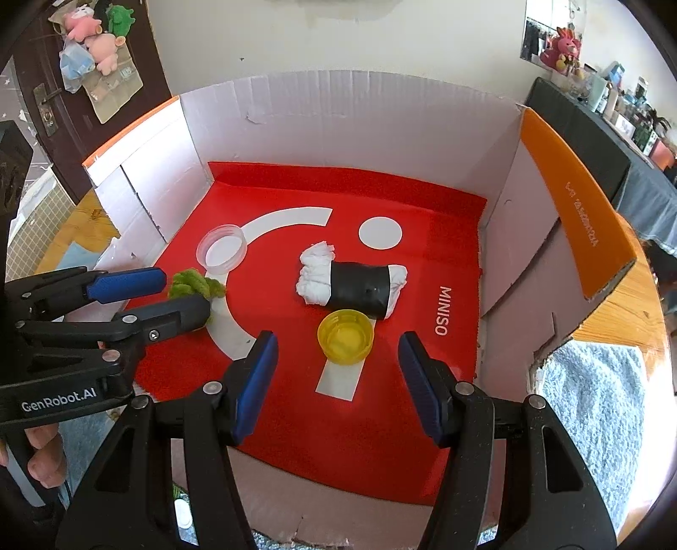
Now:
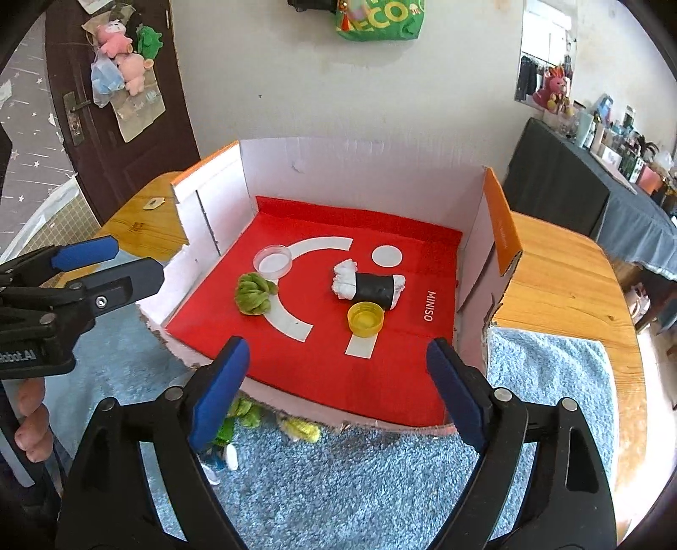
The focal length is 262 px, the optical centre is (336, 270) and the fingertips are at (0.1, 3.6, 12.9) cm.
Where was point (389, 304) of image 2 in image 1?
[382, 312]
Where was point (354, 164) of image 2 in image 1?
[330, 106]
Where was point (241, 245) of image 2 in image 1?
[187, 228]
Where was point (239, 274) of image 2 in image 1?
[175, 272]
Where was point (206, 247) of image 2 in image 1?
[145, 236]
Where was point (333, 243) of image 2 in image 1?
[305, 216]
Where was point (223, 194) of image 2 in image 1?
[161, 165]
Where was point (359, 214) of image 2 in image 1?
[342, 174]
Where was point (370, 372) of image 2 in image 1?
[353, 422]
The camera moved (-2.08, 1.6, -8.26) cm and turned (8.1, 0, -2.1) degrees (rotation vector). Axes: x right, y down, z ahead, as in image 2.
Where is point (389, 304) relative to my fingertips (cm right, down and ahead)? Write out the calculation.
Same point in image 1: (382, 312)
Lens distortion: small
Without the rotation = (382, 312) rotated by (-8.1, 0, 2.1) degrees = (381, 353)
Shift in y = 353 - 304 = 49 px
Pixels from centre = 353 - 270 = 83 px
Depth = (focal length × move down - pixels from centre × move ahead) / shift = (262 × 1.6 - 83 × (-8.26)) / 49 = (419.2 - (-685.58)) / 49 = 1104.78 / 49 = 22.5 cm
Right of the camera = (x - centre x) × depth / focal length = (389 - 336) × 22.5 / 262 = 4.6 cm
Down from the camera = (y - centre y) × depth / focal length = (304 - 270) × 22.5 / 262 = 2.9 cm
Offset = (right, down, depth) - fingertips = (4.6, 2.9, 22.5) - (0.1, 3.6, 12.9) = (4.5, -0.7, 9.6) cm
Would the fingertips close on that exact spot? no
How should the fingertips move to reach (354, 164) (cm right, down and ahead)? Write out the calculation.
Same point in image 1: (330, 106)
Lens distortion: too large to triangulate
Estimated depth ≈ 25.6 cm
Right of the camera ≈ 1.9 cm
Down from the camera ≈ -11.0 cm
Offset = (right, down, depth) - fingertips = (1.9, -11.0, 25.6) - (0.1, 3.6, 12.9) = (1.8, -14.6, 12.7) cm
Would the fingertips close on that exact spot? no
